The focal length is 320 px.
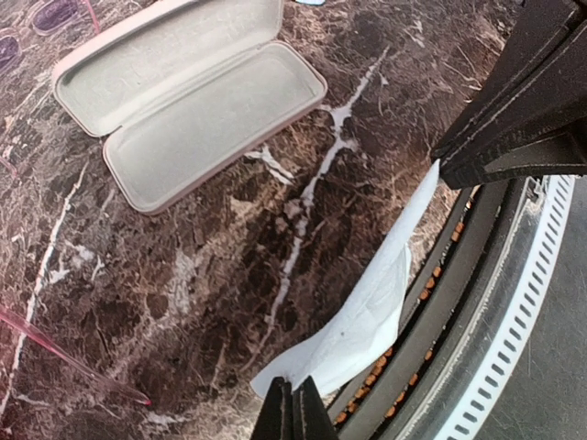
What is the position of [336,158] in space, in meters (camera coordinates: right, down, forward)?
(0.036, -0.045, 0.220)

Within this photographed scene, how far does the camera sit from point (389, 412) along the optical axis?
0.604 ft

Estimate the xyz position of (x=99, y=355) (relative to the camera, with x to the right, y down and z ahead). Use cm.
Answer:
(-12.6, 9.1, 17.5)

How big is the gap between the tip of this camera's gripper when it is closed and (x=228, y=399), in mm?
111

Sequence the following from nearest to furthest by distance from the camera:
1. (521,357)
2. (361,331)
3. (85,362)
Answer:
(361,331), (85,362), (521,357)

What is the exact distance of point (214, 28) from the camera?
0.189 meters

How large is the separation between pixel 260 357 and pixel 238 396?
3.1 centimetres

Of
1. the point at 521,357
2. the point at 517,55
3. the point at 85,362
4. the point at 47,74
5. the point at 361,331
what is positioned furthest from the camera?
the point at 47,74

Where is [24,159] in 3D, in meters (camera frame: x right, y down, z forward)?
(-0.221, -0.052, 0.199)

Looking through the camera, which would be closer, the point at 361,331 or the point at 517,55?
the point at 517,55

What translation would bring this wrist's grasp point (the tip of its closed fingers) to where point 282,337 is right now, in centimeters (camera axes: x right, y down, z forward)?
(-0.5, 1.9, 9.7)

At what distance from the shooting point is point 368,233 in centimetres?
20.9

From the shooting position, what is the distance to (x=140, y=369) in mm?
176

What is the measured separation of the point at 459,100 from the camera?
246 millimetres

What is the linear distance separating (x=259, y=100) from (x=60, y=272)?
19.3 cm

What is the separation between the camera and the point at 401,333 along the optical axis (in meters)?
0.197

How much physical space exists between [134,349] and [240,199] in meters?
0.124

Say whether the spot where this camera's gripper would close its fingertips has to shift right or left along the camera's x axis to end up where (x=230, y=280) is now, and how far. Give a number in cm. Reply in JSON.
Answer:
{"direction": "left", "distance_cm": 3.7}

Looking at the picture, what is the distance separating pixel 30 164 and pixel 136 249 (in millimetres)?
130

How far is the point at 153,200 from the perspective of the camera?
0.641 ft

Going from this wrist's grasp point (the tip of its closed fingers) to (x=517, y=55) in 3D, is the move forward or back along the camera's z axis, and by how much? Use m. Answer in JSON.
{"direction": "back", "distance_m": 0.023}

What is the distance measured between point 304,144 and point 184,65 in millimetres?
105

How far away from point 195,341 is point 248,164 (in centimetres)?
12.2

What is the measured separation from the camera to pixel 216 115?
21.7 cm

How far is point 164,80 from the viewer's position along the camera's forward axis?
0.652 feet

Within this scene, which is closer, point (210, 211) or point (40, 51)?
point (210, 211)
